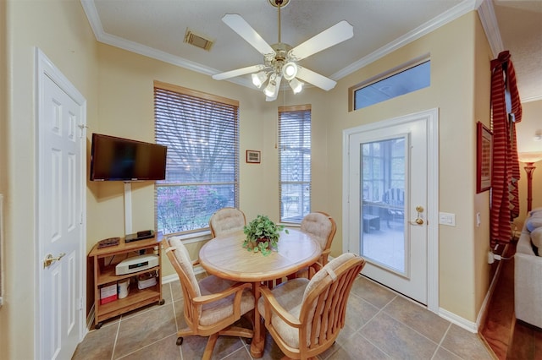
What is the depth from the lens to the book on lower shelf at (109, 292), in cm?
196.0
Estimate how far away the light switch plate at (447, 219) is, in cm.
193.7
